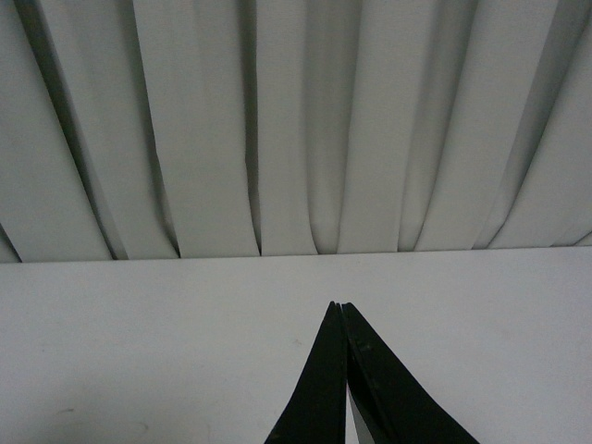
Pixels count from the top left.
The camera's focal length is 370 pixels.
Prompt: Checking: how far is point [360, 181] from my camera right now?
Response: 49.6 centimeters.

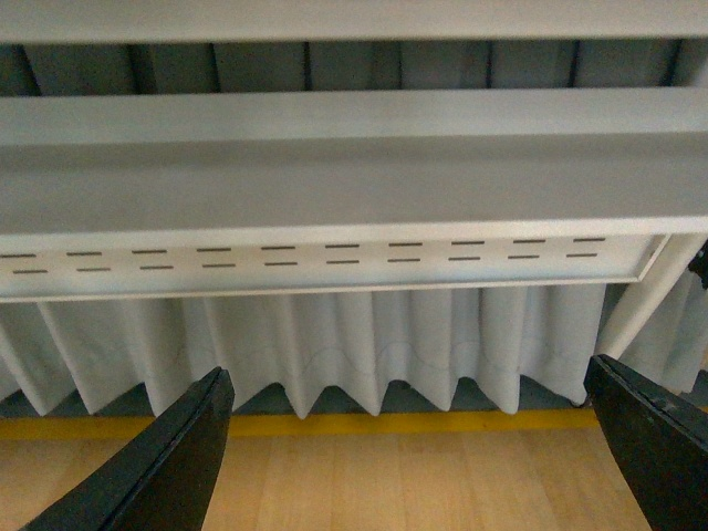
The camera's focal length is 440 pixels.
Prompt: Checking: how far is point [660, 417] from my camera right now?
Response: 7.5 centimeters.

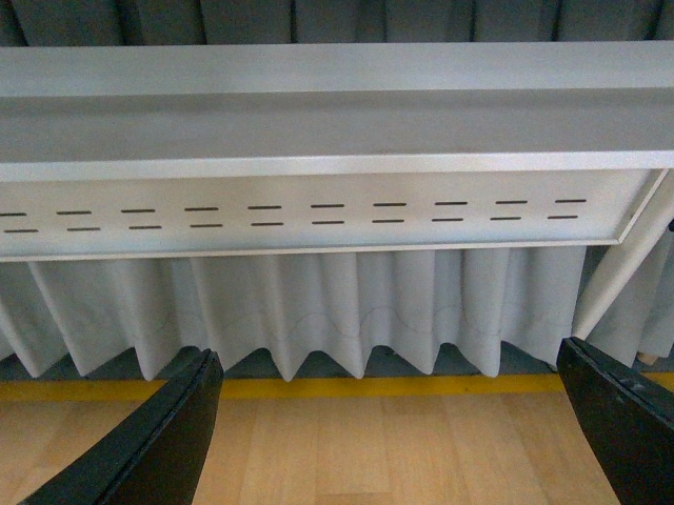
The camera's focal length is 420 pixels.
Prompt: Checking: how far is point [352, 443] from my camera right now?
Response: 71.4 centimeters.

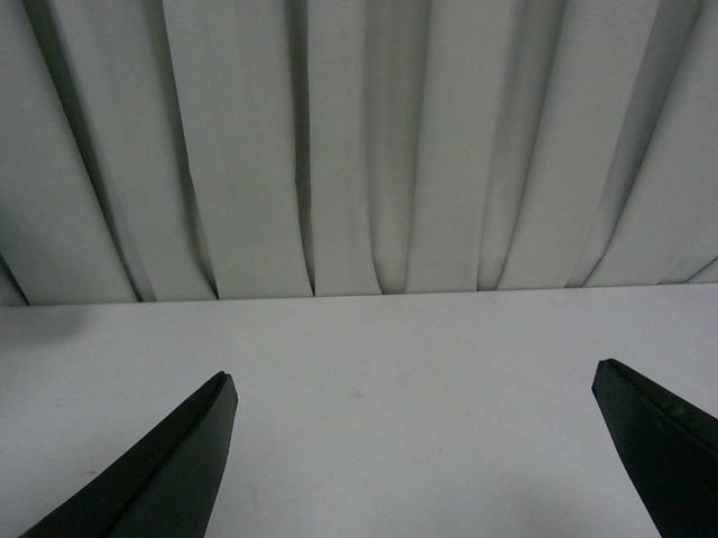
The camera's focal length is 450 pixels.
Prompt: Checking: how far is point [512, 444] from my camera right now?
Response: 40.1 centimeters.

